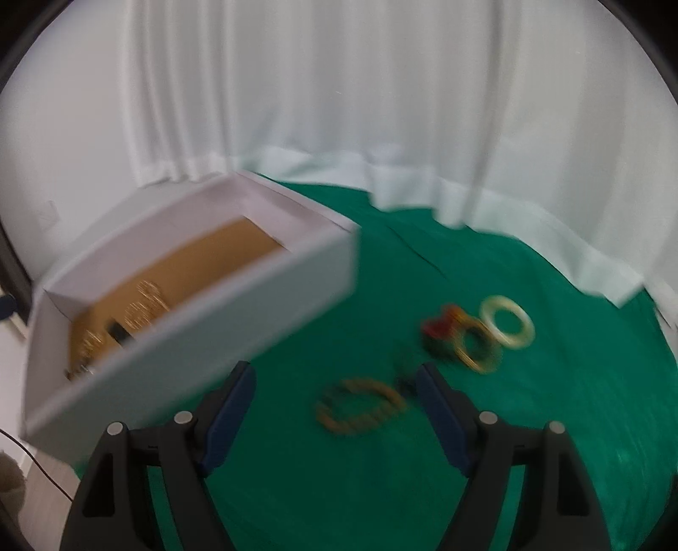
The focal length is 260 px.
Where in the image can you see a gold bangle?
(476,346)

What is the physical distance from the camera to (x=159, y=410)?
0.21 metres

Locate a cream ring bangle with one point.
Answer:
[506,322]

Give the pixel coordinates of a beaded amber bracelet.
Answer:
[360,405]

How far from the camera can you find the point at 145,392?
0.616ft

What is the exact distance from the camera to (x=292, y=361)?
0.914ft

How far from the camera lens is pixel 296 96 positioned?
46.2 cm

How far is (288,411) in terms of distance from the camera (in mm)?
238

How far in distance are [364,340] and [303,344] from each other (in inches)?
2.79

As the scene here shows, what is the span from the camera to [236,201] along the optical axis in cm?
46.9

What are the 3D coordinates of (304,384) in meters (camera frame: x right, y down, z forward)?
(-0.034, 0.096, 0.259)

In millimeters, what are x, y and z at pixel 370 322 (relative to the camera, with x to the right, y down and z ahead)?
(42, 36, 314)

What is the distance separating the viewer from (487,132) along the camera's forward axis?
1.081ft

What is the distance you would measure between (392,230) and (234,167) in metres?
0.48

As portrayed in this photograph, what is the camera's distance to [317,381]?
26.2 cm

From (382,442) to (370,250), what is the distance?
0.29m

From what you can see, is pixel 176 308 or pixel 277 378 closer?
pixel 277 378

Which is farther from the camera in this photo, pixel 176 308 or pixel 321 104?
pixel 321 104

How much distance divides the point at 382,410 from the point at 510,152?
452 millimetres

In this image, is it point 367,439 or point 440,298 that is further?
point 440,298
